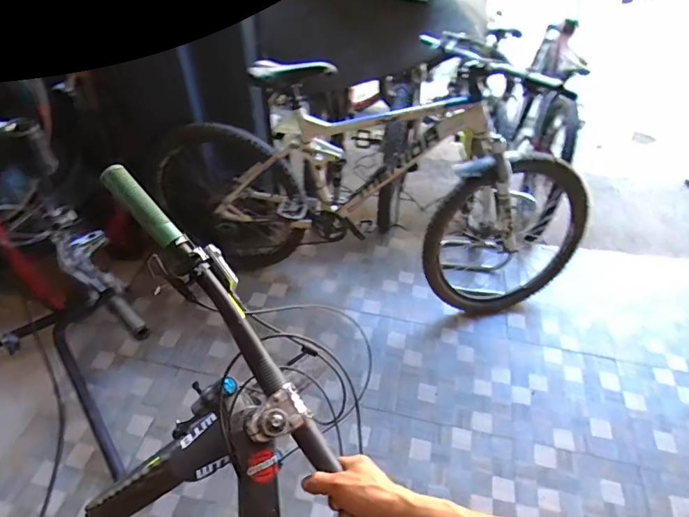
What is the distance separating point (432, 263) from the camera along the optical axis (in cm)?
162.3

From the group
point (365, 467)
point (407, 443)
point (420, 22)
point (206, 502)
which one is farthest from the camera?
point (420, 22)

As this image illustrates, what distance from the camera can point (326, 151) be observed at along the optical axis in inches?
59.24

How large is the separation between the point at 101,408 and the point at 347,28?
184.3 cm

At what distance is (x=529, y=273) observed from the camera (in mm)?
1818

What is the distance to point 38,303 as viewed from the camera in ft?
5.04

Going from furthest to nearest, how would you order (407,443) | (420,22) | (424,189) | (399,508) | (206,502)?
(424,189) > (420,22) > (407,443) > (206,502) > (399,508)

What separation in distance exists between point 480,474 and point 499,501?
85 mm

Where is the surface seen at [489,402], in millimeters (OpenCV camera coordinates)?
(500, 496, 1512)

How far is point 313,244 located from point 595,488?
1339mm

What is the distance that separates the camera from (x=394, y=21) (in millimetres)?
1886

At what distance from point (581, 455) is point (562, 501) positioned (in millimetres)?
168

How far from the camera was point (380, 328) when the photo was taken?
1.72m

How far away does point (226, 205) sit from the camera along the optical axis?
1632mm

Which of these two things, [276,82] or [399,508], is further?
[276,82]

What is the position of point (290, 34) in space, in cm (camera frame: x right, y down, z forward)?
(-25.9, -106.4, 209.0)

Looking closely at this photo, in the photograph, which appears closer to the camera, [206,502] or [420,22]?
[206,502]

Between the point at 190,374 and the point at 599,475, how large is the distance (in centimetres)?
139.8

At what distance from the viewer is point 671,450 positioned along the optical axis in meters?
1.41

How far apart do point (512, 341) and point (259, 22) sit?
1.81 metres

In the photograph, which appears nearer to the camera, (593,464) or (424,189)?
(593,464)

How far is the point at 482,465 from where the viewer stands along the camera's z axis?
4.506ft

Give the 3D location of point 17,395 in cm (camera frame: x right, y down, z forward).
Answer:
(-109.4, 45.6, 146.9)
